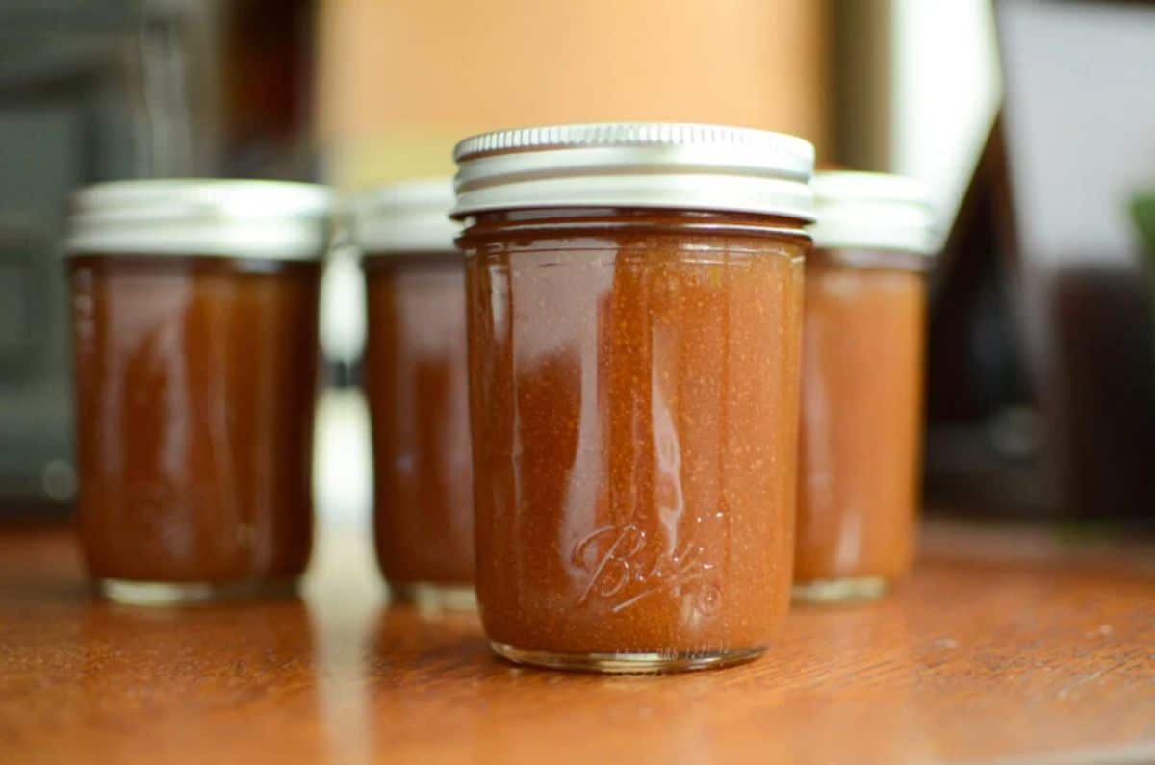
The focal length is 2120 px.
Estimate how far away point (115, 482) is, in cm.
53.2
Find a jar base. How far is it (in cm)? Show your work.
Position in the image: (626, 660)
Opposite edges: (490, 646), (760, 655)
Apparent span = sqrt((760 - 490)^2 + (655 - 646)^2) = 270 px
Real span ≈ 5.4 cm
Depth = focal length * real span / apparent span = 2120 * 5.4 / 270 = 42.4 cm
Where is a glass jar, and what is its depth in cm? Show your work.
Position in the image: (635, 387)
Opposite edges: (630, 669), (635, 128)
Apparent span = sqrt((635 - 630)^2 + (669 - 128)^2) = 541 px
Real span ≈ 10.8 cm
Depth = focal length * real span / apparent span = 2120 * 10.8 / 541 = 42.3 cm
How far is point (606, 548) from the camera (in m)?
0.421
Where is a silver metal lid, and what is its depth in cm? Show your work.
Position in the image: (636, 167)
Opposite edges: (460, 167), (813, 167)
Apparent span = 813 - 460 = 353 px
Real span ≈ 7.1 cm
Depth = focal length * real span / apparent span = 2120 * 7.1 / 353 = 42.6 cm
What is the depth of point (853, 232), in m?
0.529
